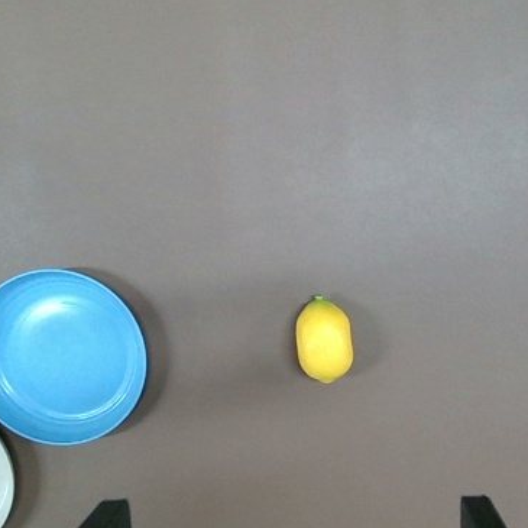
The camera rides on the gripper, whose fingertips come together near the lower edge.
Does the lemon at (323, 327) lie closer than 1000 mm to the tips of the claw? Yes.
